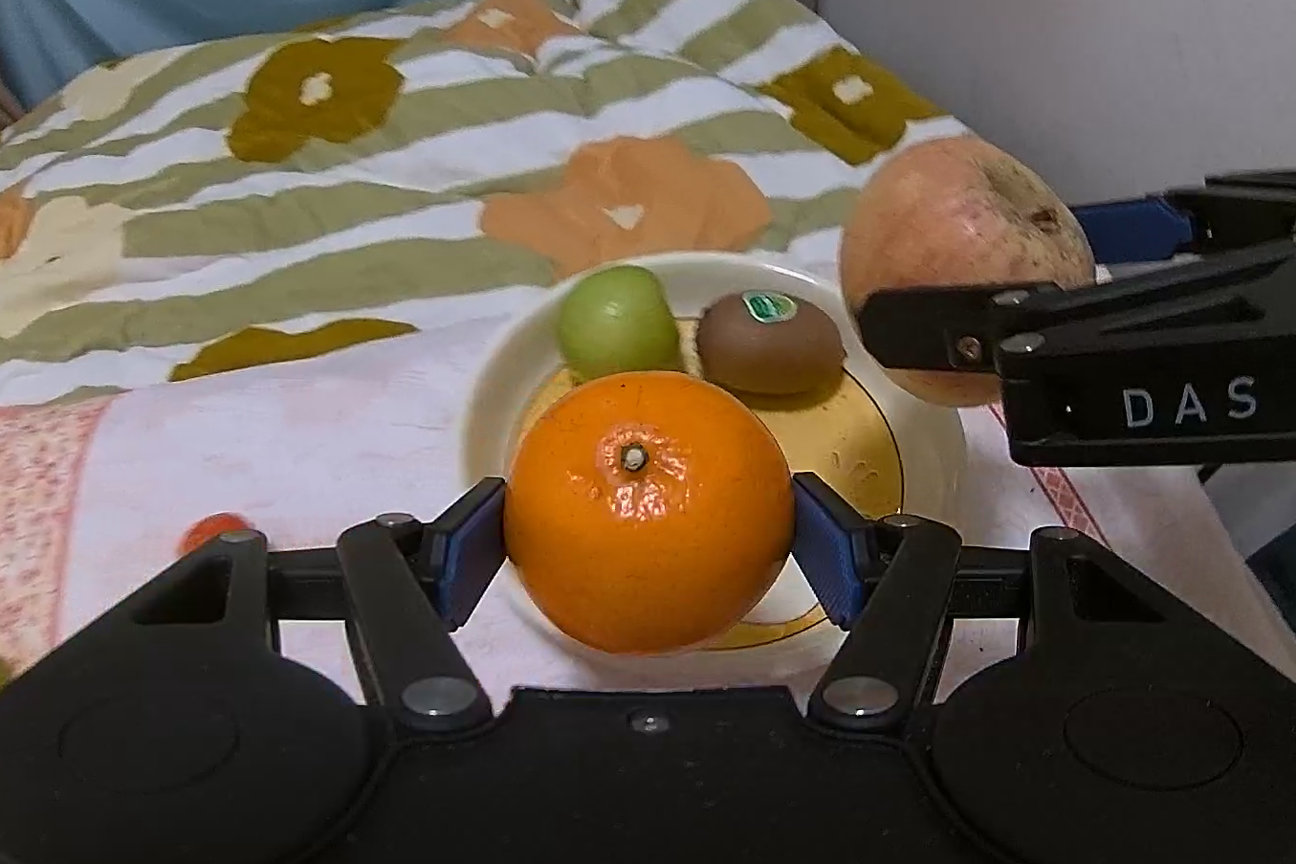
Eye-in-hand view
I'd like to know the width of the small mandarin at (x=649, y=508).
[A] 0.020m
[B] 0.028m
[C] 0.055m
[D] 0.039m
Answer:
C
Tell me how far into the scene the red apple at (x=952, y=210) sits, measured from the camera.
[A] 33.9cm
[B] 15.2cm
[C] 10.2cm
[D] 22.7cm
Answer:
B
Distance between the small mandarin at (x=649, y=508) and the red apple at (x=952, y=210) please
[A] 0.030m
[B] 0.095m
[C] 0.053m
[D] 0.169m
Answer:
B
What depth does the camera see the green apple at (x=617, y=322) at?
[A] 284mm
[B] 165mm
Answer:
A
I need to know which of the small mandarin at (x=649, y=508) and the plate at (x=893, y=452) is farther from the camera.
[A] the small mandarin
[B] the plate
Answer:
B
